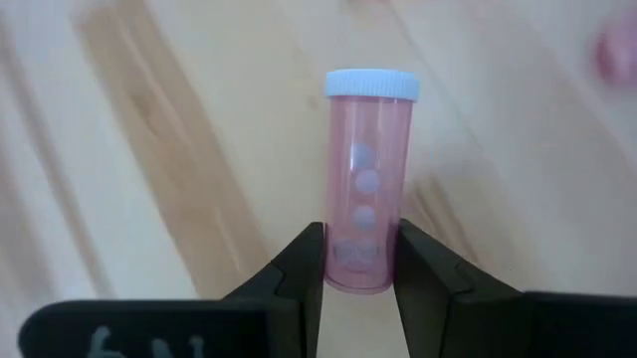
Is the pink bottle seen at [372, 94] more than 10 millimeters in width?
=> Yes
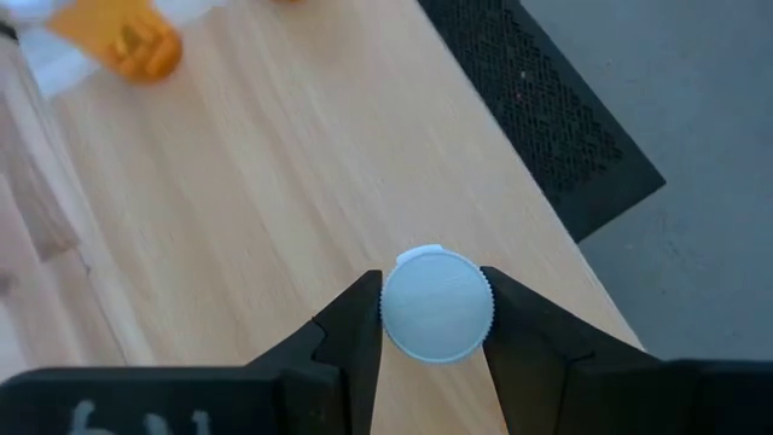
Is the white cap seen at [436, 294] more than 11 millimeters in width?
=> Yes
